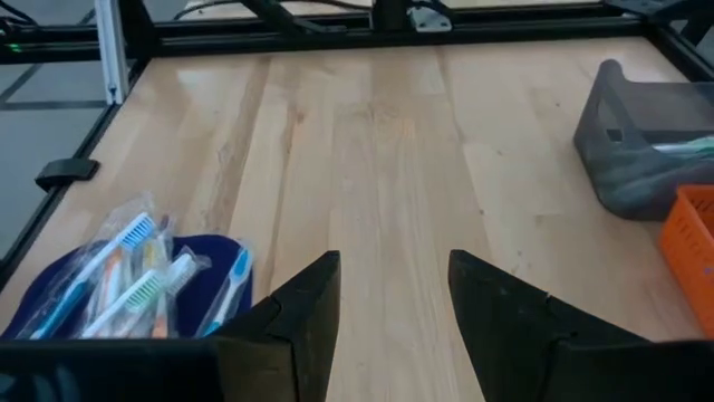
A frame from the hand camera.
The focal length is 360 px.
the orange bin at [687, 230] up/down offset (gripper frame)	57 millimetres down
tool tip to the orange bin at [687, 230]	281 millimetres
